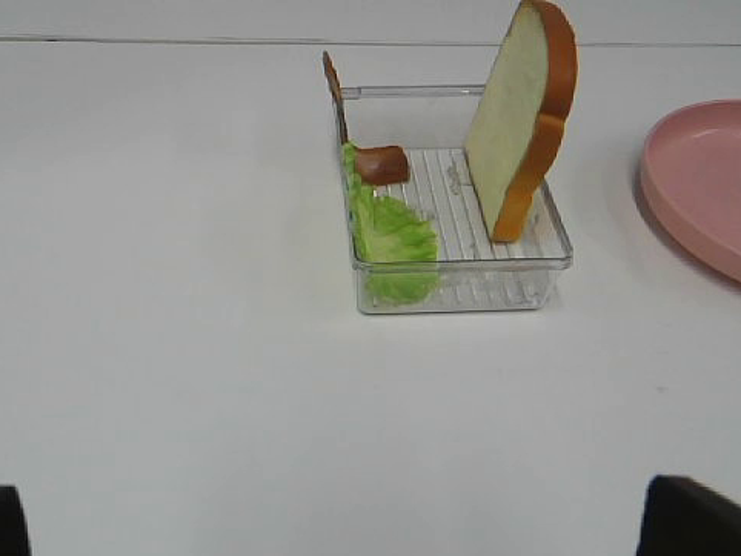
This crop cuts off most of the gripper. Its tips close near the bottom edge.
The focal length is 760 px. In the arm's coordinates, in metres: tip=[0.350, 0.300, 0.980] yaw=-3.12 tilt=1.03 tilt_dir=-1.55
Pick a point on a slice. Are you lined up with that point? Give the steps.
Slice: at (523, 111)
Where the gripper would land if lowered vertically: below the picture
Error right in the picture ≈ 0.125 m
Error up in the picture ≈ 0.356 m
Picture right, in the arm's axes = (cos(yaw), sin(yaw)) = (cos(-3.12), sin(-3.12)) = (-1.000, -0.022)
Picture up, in the arm's axes = (-sin(yaw), cos(yaw)) = (0.022, -1.000)
Move = error right × picture right + error up × picture up = 0.125 × (-1.000, -0.022) + 0.356 × (0.022, -1.000) = (-0.117, -0.359) m
Goal = tip + move = (0.350, 0.300) + (-0.117, -0.359) = (0.233, -0.059) m
Length of the move = √((-0.117)² + (-0.359)²) = 0.378 m
Lined up (within 0.02 m)? 0.378 ≥ 0.02, so no
